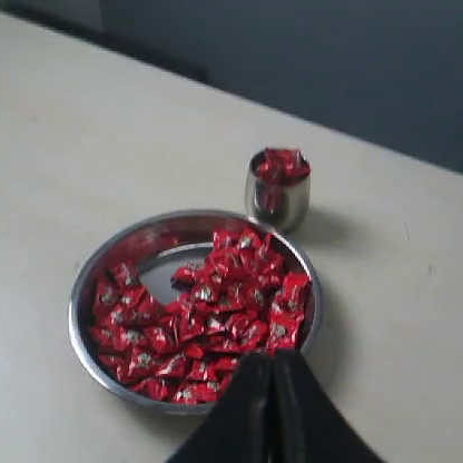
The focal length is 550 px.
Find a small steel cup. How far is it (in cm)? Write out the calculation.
Pixel: (277, 200)
Edges: (246, 180), (308, 209)
Span in the image = √((308 - 246)² + (209 - 180)²) = 68 px
Actual span ≈ 7.6 cm
Depth = focal length × actual span / span in the image = 550 × 7.6 / 68 = 61.5 cm
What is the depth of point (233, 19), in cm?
107.0
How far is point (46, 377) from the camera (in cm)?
49.4
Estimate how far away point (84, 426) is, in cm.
46.6
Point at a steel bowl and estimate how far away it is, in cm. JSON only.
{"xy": [157, 236], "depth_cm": 58.5}
